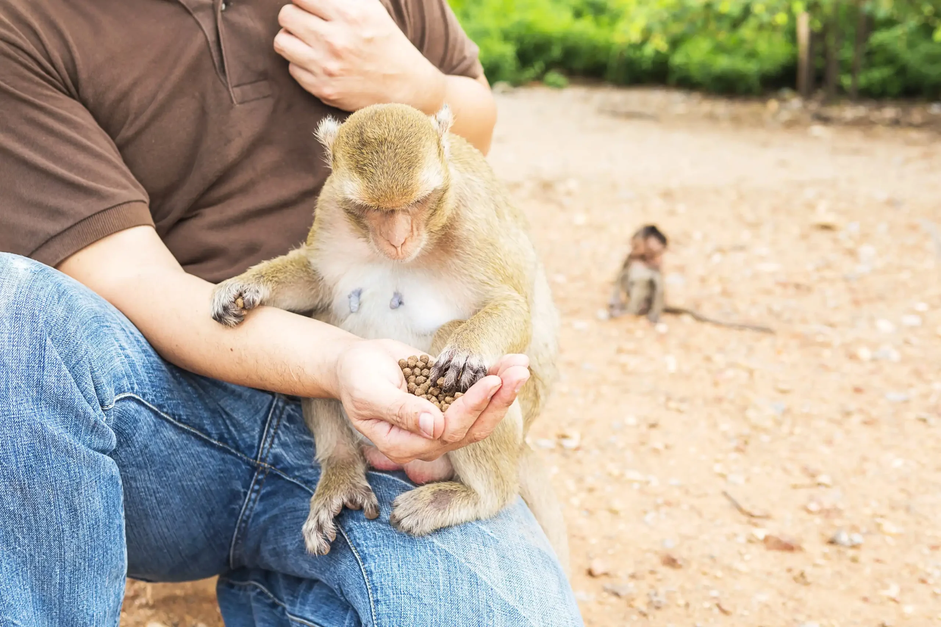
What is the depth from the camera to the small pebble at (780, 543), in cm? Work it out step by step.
Opposite edges: (762, 540), (802, 548)
Physical size across the view ≈ 12.6 cm
Size in pixels = √((802 − 762)² + (548 − 540)²) = 41 px
Focal length ≈ 910 px
Depth = focal length × physical size ÷ size in pixels = 910 × 12.6 ÷ 41 = 279.7 cm
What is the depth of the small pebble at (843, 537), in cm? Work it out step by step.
Opposite edges: (831, 536), (863, 542)
Physical size across the view ≈ 10.3 cm
Size in pixels = √((863 − 831)² + (542 − 536)²) = 33 px
Depth = focal length × physical size ÷ size in pixels = 910 × 10.3 ÷ 33 = 284.0 cm
